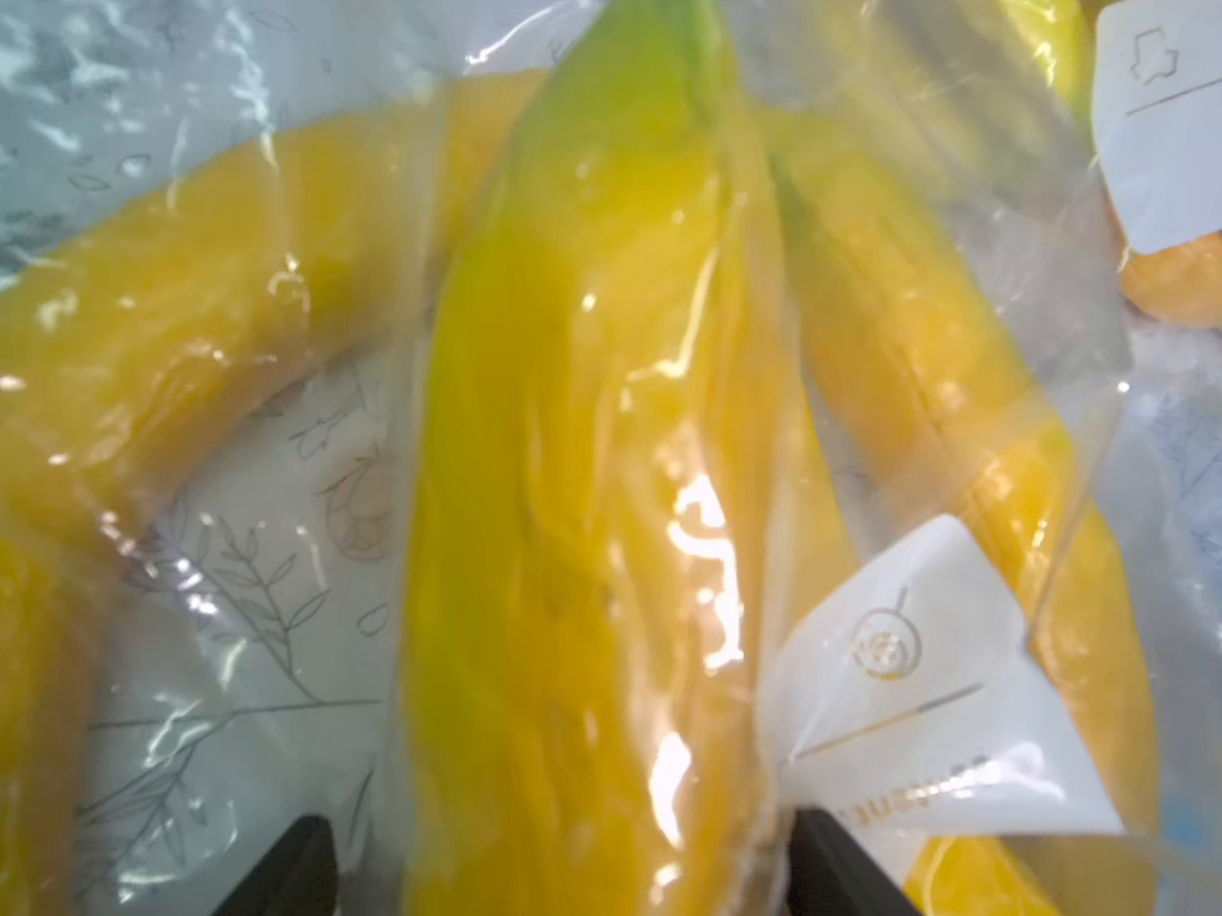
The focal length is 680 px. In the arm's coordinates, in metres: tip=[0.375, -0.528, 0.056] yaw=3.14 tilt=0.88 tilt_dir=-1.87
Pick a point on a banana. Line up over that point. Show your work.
Banana: pixel (613, 882)
Where the gripper would land: (553, 844)
Gap right in the image: about -0.006 m, after correcting for the viewing angle (in raw pixels, the point is right of the landing spot)
Gap up in the image: about 0.002 m
Image right, in the arm's axes = (cos(yaw), sin(yaw)) = (cos(3.14), sin(3.14)) = (-1.000, 0.002)
Image up, in the arm's axes = (-sin(yaw), cos(yaw)) = (-0.002, -1.000)
Move = gap right * image right + gap up * image up = -0.006 * (-1.000, 0.002) + 0.002 * (-0.002, -1.000) = (0.006, -0.002) m
New position = tip + move = (0.375, -0.528) + (0.006, -0.002) = (0.381, -0.530) m
Distance to move = sqrt(0.006^2 + (-0.002)^2) = 0.006 m
Lined up to begin with (within 0.02 m)? 0.006 < 0.02, so yes
